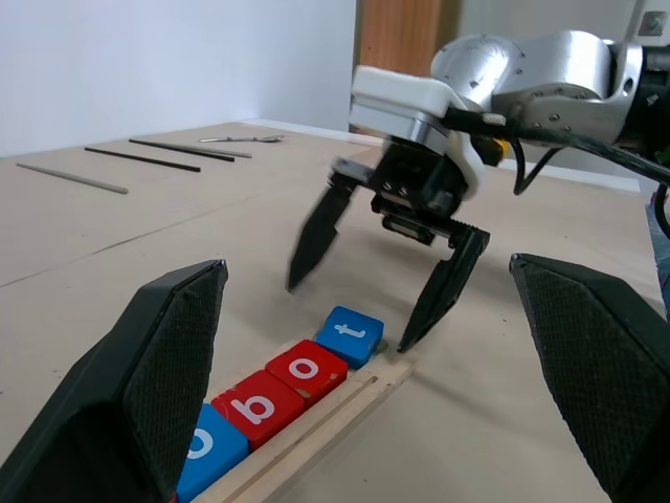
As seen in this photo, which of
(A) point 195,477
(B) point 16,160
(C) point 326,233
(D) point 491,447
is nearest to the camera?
(A) point 195,477

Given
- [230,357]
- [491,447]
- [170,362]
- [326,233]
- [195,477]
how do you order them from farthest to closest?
[326,233]
[230,357]
[491,447]
[195,477]
[170,362]

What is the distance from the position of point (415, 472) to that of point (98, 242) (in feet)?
0.975

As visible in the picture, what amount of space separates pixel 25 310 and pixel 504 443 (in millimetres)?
271

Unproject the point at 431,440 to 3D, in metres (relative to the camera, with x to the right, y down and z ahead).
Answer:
(0.042, 0.081, 0.177)

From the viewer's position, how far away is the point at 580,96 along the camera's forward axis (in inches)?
9.18

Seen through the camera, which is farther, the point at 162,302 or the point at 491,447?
the point at 491,447

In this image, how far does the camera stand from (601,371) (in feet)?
0.228

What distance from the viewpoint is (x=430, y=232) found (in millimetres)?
245

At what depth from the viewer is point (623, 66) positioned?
0.229 meters

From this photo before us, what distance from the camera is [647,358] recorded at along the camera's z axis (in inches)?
2.38

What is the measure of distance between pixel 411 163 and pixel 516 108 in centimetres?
8.5

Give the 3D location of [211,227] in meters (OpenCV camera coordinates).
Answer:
(-0.110, -0.023, 0.370)

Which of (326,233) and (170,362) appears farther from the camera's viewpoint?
(326,233)

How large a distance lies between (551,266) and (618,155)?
12.8cm

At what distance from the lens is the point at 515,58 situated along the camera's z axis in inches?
9.93

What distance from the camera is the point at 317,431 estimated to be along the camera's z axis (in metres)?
0.177

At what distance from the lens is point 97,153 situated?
0.603 m

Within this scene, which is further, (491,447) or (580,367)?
(491,447)

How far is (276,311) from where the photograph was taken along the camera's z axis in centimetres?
25.7

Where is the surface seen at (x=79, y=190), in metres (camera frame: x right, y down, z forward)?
(-0.282, -0.070, 0.449)

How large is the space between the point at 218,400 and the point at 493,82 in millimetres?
236
